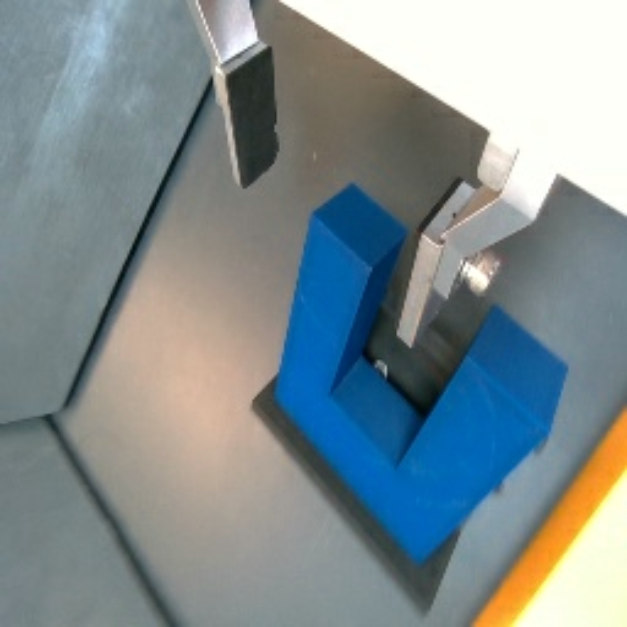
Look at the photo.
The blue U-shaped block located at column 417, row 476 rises 3.7 inches from the tabletop.
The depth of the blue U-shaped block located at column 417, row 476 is 6.5 inches.
